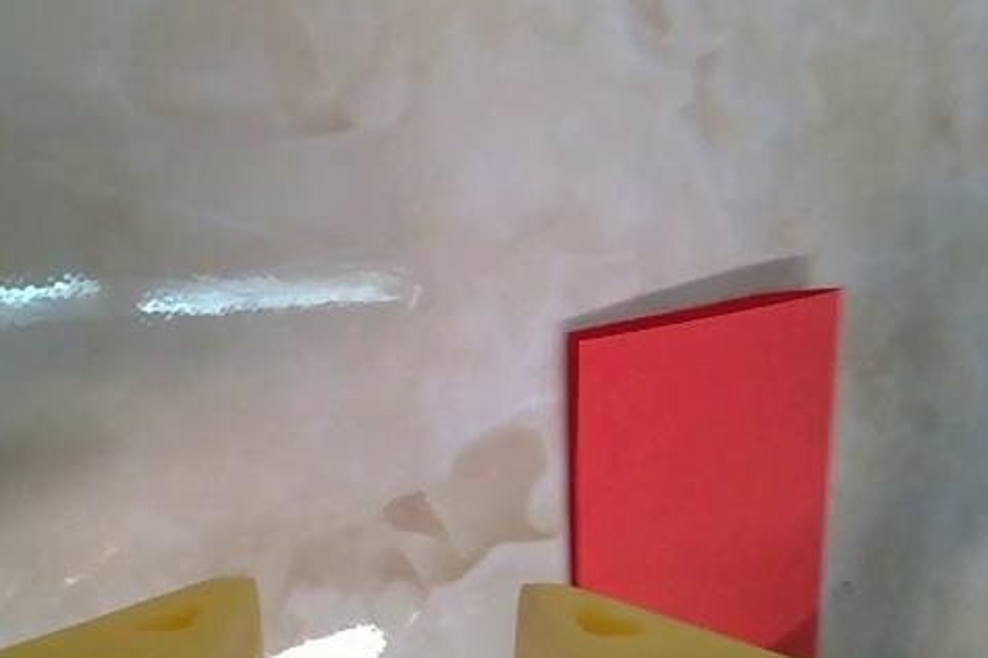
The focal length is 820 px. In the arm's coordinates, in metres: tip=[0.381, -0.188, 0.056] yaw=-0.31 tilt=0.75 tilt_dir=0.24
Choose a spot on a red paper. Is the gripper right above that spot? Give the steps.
Red paper: pixel (702, 407)
Where the gripper would land: (223, 524)
Error right in the picture ~ 0.121 m
Error up in the picture ~ 0.005 m
Picture right, in the arm's axes = (cos(yaw), sin(yaw)) = (cos(-0.31), sin(-0.31)) = (0.952, -0.305)
Picture up, in the arm's axes = (-sin(yaw), cos(yaw)) = (0.305, 0.952)
Move = error right * picture right + error up * picture up = 0.121 * (0.952, -0.305) + 0.005 * (0.305, 0.952) = (0.117, -0.032) m
Goal = tip + move = (0.381, -0.188) + (0.117, -0.032) = (0.498, -0.220) m
Distance to move = sqrt(0.117**2 + (-0.032)**2) = 0.121 m
Lined up (within 0.02 m)? 0.121 >= 0.02, so no
